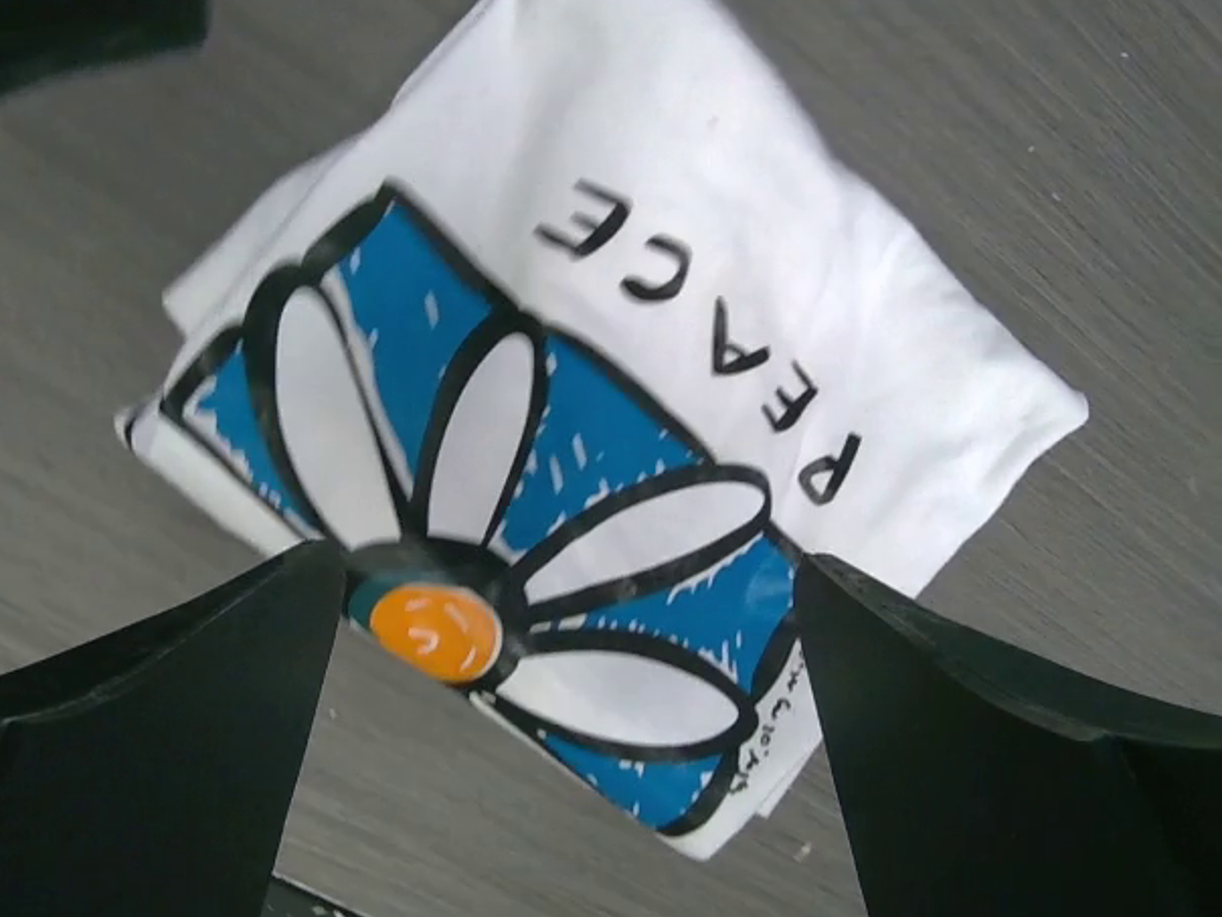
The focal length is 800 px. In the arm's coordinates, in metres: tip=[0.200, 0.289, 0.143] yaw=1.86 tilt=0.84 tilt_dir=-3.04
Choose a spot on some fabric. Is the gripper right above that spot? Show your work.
Fabric: pixel (577, 343)
Going straight down, the gripper lands at: (509, 519)
Error right in the image ≈ 0.021 m
Error up in the image ≈ 0.053 m
Image right, in the arm's axes = (cos(yaw), sin(yaw)) = (cos(1.86), sin(1.86)) = (-0.285, 0.958)
Image up, in the arm's axes = (-sin(yaw), cos(yaw)) = (-0.958, -0.285)
Move = error right × image right + error up × image up = 0.021 × (-0.285, 0.958) + 0.053 × (-0.958, -0.285) = (-0.057, 0.005) m
New position = tip + move = (0.200, 0.289) + (-0.057, 0.005) = (0.143, 0.294) m
Distance to move = √((-0.057)² + 0.005²) = 0.057 m
Lined up (within 0.02 m)? 0.057 ≥ 0.02, so no
